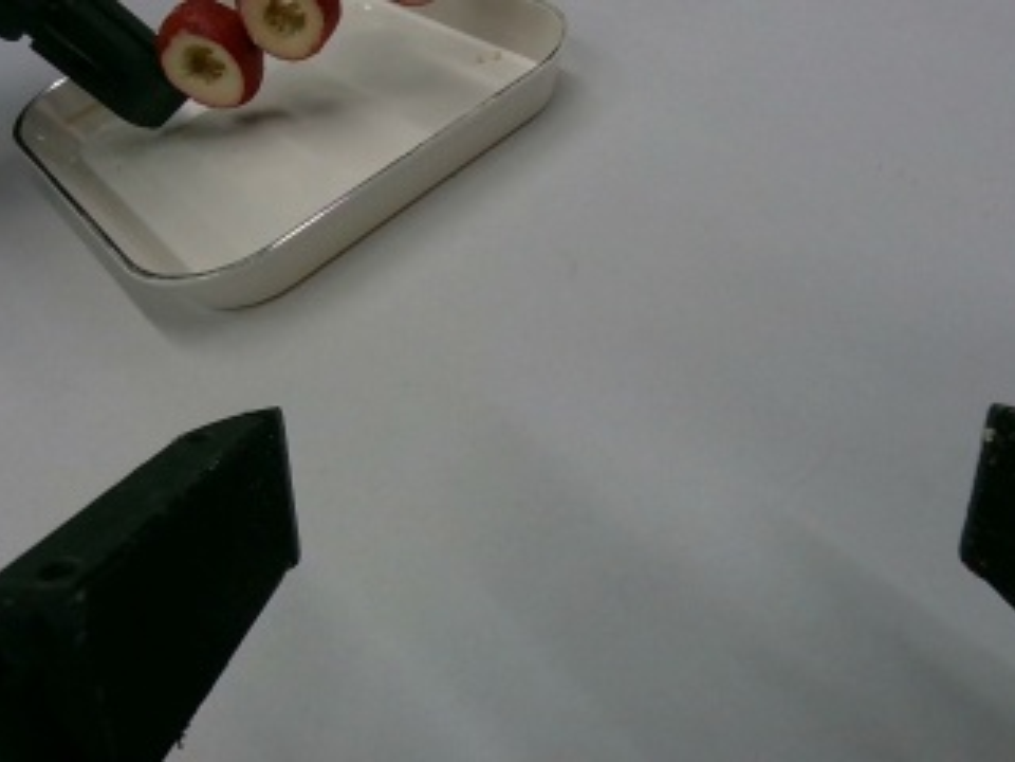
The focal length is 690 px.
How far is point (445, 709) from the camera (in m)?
0.12
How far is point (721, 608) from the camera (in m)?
0.12
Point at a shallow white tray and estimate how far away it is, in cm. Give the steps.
Pixel: (217, 201)
Endpoints: (71, 217), (554, 82)
Apparent size = sqrt((554 - 71)**2 + (217 - 82)**2) = 502 px
Physical size ~ 14.4 cm
Depth = focal length * physical size / apparent size = 690 * 14.4 / 502 = 19.8 cm
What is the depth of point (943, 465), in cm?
13.0
